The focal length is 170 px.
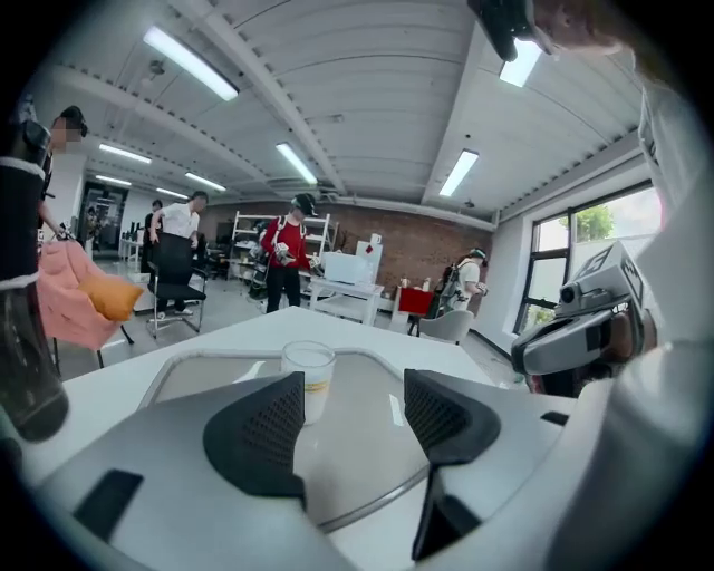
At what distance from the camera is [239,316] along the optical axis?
2.125 m

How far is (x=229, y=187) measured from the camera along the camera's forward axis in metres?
3.935

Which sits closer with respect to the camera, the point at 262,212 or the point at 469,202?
the point at 469,202

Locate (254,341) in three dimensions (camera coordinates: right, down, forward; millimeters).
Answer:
(-202, 110, 300)

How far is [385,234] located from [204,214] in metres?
6.400

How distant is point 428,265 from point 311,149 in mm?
3346

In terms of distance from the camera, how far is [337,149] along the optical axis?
2.393 m

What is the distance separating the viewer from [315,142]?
2.146 m

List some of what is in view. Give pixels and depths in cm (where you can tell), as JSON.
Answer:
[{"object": "small clear cup", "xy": [307, 376]}, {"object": "beige tray-like dish", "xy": [368, 436], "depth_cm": 15.0}]

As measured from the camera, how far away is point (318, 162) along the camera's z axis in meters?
2.570

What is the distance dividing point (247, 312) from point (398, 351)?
2599mm

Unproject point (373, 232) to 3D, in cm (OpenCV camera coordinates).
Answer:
(41.9, -133.3, 398.2)

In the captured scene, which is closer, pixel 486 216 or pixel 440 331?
pixel 440 331

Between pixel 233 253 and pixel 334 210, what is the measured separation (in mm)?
3120

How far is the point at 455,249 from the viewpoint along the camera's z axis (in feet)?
11.824

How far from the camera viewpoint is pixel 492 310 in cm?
299.9

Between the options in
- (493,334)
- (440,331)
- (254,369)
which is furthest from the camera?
(493,334)

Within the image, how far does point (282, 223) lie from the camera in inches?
55.05
